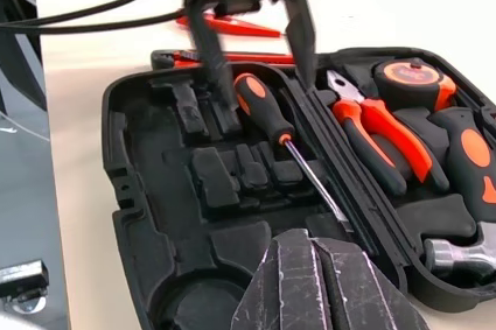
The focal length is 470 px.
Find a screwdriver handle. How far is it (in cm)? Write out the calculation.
Position in the image: (472, 163)
Opposite edges: (450, 177), (495, 159)
Apparent size = sqrt((495 - 450)^2 + (177 - 159)^2) = 48 px
Actual size: about 3.3 cm
Distance from the camera = focal length * actual size / apparent size = 470 * 3.3 / 48 = 32.3 cm
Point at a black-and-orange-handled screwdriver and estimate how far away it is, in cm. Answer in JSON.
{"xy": [370, 114], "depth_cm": 34.1}
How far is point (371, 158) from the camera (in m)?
0.301
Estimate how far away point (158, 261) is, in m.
0.245
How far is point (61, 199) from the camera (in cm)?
30.0
